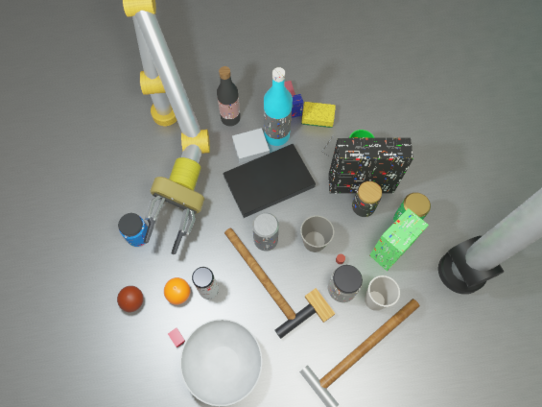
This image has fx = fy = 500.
distance camera to the surface at (198,145):
1.34 m
Euclidean the box at pixel (250,145)–the surface at (168,232):
0.34 m
real distance the surface at (356,219) to the cup at pixel (382,293):
0.21 m
the cup at pixel (382,293) camera range:
1.31 m
sensor-to-surface at (168,232) distance:
1.38 m
